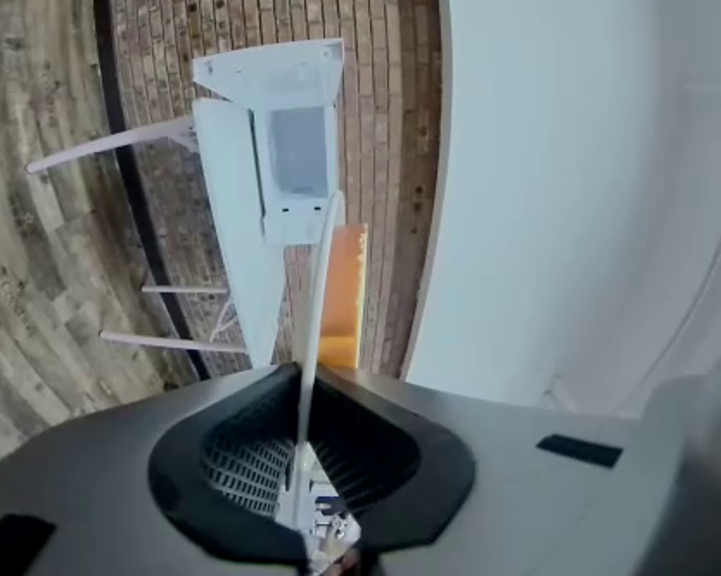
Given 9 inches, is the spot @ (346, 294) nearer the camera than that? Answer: yes
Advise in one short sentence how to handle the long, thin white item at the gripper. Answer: Grip it gently and move it slowly so it doesn't bend or snag.
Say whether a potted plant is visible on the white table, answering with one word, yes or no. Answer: No
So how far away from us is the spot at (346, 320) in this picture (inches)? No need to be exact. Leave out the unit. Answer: 4
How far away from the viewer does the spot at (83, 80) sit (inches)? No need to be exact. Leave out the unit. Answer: 18
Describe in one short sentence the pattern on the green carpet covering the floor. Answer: The floor isn't green carpet; it has a wood-plank look.
